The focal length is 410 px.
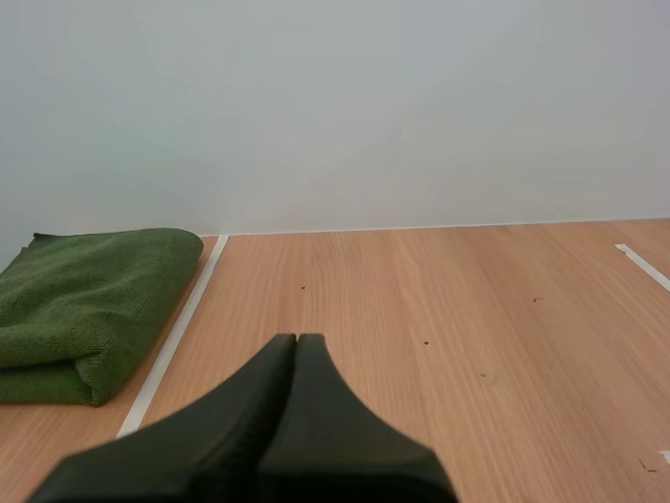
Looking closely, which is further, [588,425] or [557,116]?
[557,116]

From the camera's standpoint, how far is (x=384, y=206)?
0.480 m

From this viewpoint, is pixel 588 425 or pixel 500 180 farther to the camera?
pixel 500 180

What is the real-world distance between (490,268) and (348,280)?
0.145 m

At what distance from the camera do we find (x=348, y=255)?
0.445 m

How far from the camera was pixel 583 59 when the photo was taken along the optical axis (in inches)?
15.53

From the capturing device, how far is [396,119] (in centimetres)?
42.6

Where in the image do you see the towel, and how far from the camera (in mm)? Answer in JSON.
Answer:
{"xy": [85, 309], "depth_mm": 297}

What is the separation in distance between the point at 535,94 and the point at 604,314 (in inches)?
8.90

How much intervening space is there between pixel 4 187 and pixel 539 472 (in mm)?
588

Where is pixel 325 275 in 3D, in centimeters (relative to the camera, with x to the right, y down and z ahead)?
(-1.7, 2.6, 41.3)

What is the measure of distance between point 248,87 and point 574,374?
1.249ft

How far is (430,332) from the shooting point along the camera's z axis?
332mm

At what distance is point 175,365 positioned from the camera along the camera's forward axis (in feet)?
1.025

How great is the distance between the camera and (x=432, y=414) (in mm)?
264

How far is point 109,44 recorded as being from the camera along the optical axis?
0.383 m

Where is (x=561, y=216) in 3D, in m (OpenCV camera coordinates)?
(0.265, -0.039, 0.488)

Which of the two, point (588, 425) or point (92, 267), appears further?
point (92, 267)
